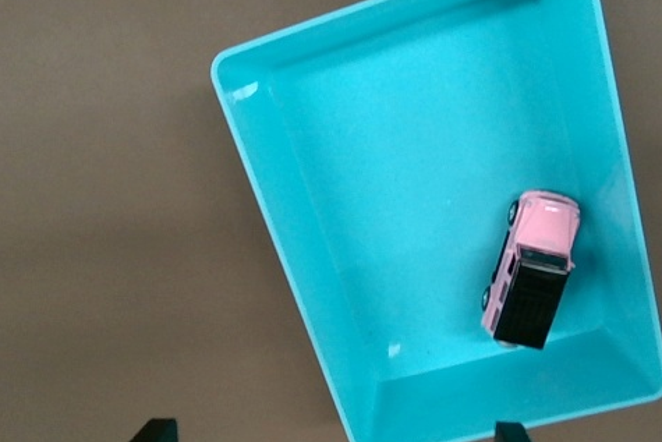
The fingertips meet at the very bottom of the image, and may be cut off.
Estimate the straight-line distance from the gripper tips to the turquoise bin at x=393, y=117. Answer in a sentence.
Distance is 12.7 in.
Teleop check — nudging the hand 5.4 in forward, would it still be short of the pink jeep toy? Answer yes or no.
Yes.
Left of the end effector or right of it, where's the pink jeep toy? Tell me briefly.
The pink jeep toy? right.
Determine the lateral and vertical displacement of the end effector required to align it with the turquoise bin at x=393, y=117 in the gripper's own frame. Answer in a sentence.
The gripper should go 1.1 in right and 4.9 in up.
